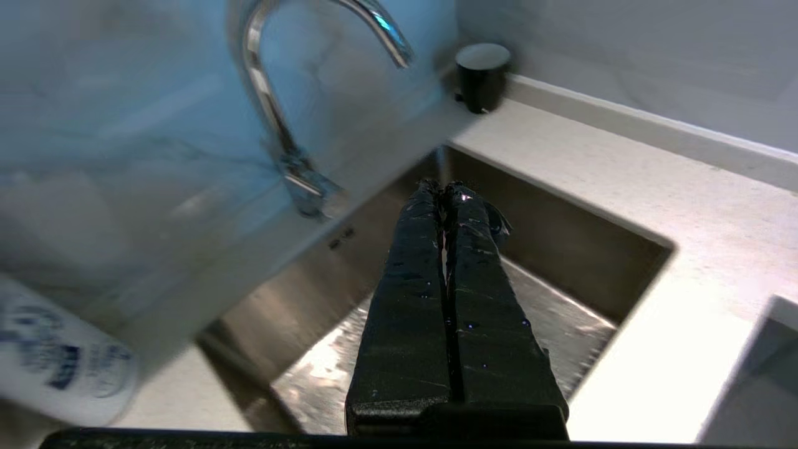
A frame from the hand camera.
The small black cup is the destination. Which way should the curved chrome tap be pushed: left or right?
right

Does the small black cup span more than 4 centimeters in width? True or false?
true

